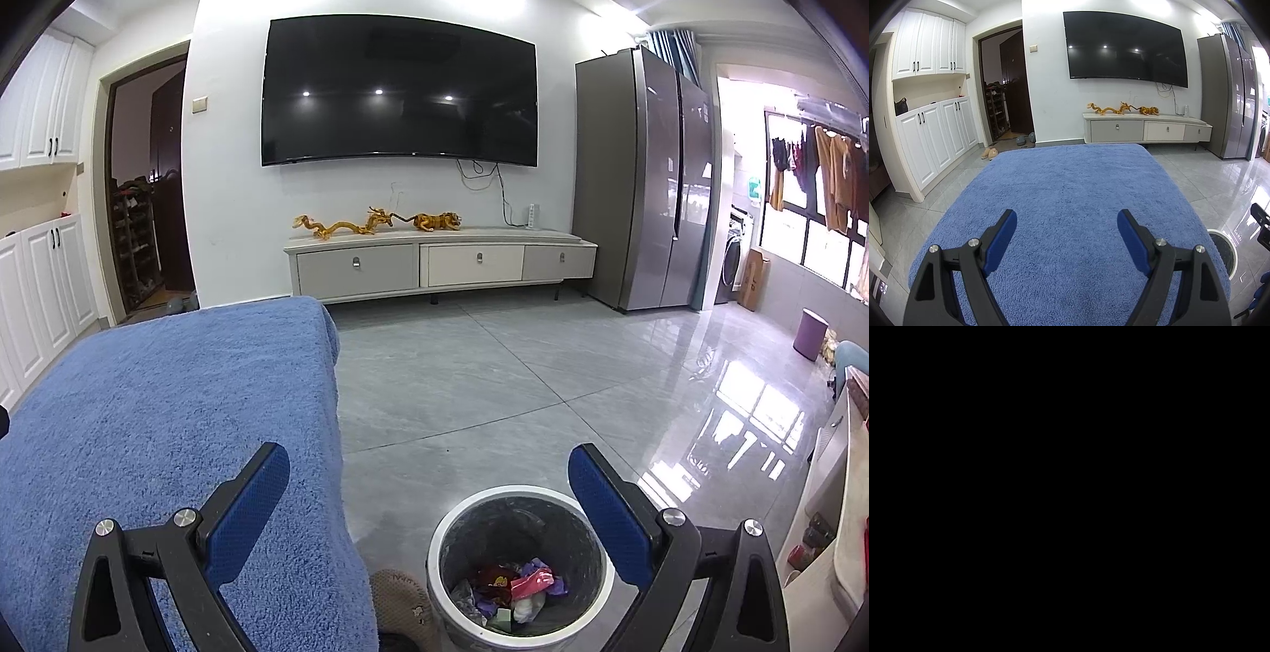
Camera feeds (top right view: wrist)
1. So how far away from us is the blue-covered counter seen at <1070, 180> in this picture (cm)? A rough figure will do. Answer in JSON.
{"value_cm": 38}
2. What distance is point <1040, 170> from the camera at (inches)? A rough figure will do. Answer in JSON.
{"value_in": 18}
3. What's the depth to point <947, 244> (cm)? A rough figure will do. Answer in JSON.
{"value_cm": 21}
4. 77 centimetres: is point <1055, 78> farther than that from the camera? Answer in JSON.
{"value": true}
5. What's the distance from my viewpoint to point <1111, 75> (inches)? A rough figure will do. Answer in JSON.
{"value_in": 56}
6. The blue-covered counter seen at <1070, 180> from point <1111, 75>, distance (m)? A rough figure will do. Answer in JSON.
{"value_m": 1.55}
